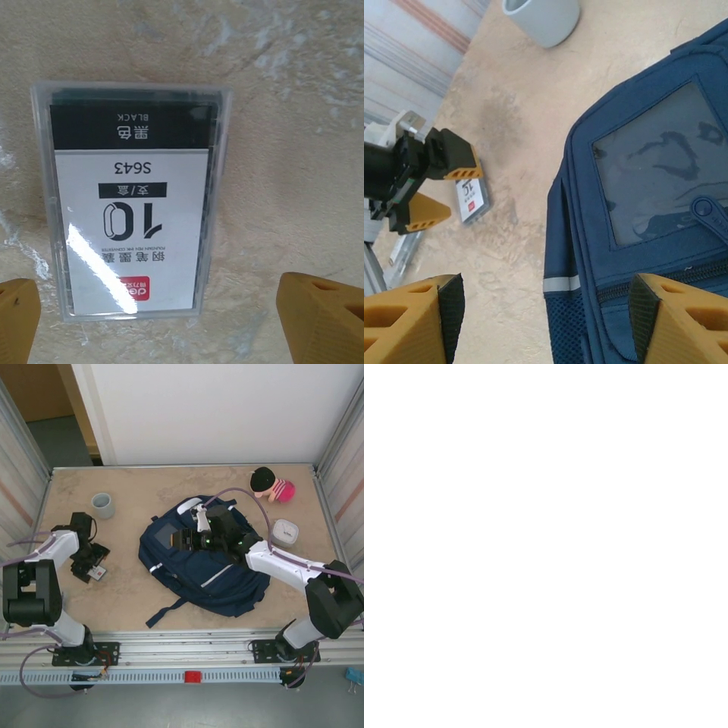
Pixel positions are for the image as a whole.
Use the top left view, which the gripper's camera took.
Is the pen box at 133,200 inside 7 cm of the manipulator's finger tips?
yes

